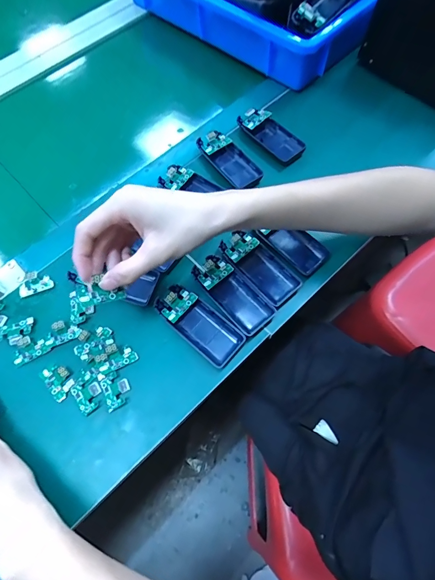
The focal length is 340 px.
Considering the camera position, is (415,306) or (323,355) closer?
(323,355)

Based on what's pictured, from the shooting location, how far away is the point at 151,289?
15.45 inches

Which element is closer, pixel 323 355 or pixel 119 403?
pixel 119 403

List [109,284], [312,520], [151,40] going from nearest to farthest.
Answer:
[109,284] → [312,520] → [151,40]

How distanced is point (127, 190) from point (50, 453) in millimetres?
269

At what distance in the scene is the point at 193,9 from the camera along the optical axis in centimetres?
54.3

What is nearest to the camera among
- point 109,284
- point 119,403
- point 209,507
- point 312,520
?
point 109,284

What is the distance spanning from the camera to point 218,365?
358mm

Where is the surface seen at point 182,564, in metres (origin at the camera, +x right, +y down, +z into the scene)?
(-0.096, 0.746, 0.931)

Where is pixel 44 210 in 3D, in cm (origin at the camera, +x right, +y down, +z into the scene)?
(-23.7, -10.9, 47.1)

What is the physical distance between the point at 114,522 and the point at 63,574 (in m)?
0.84

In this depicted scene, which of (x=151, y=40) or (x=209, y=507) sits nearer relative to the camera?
(x=151, y=40)

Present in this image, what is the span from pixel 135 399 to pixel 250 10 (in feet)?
1.78

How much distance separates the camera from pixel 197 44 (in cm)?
59.4

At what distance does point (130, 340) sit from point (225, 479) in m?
0.79

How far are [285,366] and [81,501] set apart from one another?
0.988 ft

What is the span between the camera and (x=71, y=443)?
1.133ft

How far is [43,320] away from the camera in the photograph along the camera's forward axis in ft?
1.28

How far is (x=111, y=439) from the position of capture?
0.34 metres

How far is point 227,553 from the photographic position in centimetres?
91.3

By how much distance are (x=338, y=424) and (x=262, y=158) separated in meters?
0.38

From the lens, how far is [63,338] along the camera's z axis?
0.38 meters

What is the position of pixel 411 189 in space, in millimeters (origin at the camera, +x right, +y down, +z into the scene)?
(187, -98, 332)
